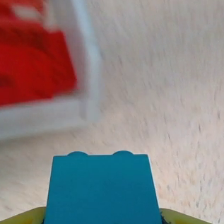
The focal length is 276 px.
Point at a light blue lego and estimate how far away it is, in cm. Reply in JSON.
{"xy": [100, 197], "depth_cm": 8.0}
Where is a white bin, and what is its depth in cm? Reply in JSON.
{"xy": [22, 126], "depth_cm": 23.5}
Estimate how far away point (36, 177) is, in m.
0.257
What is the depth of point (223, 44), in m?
0.359
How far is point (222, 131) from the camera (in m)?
0.314
